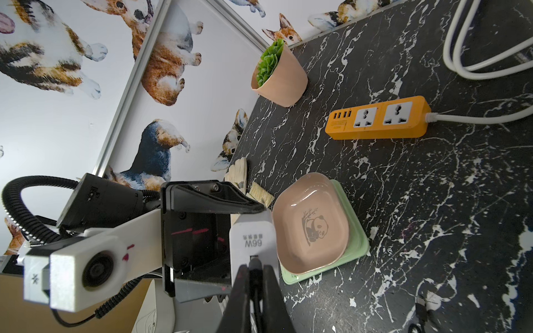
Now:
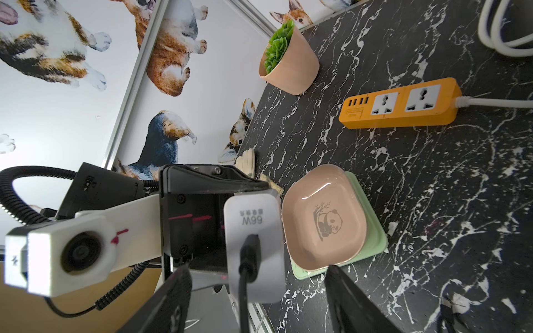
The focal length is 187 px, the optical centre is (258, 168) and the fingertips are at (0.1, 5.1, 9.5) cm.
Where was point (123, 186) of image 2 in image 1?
[124, 197]
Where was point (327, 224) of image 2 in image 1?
[314, 230]
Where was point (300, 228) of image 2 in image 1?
[289, 234]
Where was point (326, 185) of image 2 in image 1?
[313, 192]
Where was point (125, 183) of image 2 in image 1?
[126, 194]
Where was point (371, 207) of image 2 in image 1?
[354, 213]
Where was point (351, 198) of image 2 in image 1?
[336, 205]
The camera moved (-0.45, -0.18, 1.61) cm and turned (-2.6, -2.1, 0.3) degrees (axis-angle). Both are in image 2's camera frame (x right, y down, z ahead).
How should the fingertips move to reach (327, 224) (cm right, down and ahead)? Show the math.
Same point in image 1: (314, 230)
Lens distortion: small
With the camera's turn undone = (314, 230) rotated by (2.6, 2.1, -0.3) degrees = (321, 221)
Shift in x = 321 - 327 = -6 px, too small to triangulate
Depth by eye ≈ 31.5 cm
Right of the camera ≈ 11.6 cm
Down from the camera ≈ 8.8 cm
From the fingertips = (right, down, depth) - fingertips = (11.6, 8.8, 31.5) - (0.1, 5.1, 9.5) = (11.5, 3.7, 22.0) cm
Is that point where the fingertips would close? no
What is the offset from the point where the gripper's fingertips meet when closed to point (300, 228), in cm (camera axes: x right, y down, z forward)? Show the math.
Same point in image 1: (289, 234)
Lens distortion: small
With the camera's turn undone = (289, 234) rotated by (2.6, 2.1, -0.3) degrees = (296, 225)
Shift in x = 296 - 300 = -4 px, too small to triangulate
Depth by eye ≈ 34.8 cm
Right of the camera ≈ 7.8 cm
Down from the camera ≈ 10.4 cm
From the fingertips = (right, down, depth) - fingertips = (7.8, 10.4, 34.8) - (0.1, 5.1, 9.5) = (7.7, 5.3, 25.3) cm
Is that point where the fingertips would close? no
